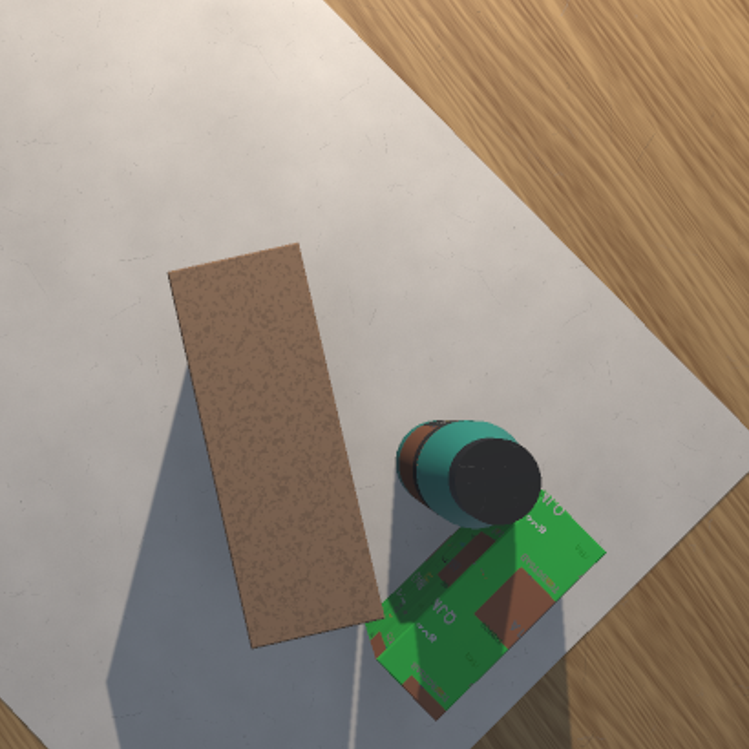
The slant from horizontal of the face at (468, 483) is 0°.
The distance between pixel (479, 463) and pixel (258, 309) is 98 mm.
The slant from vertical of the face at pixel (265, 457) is 90°.
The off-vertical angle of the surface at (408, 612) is 0°.
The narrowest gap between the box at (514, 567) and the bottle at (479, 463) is 9 mm.
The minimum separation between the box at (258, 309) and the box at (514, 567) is 19 mm.
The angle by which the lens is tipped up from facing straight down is 6°.
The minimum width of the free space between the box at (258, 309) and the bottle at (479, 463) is 27 mm.
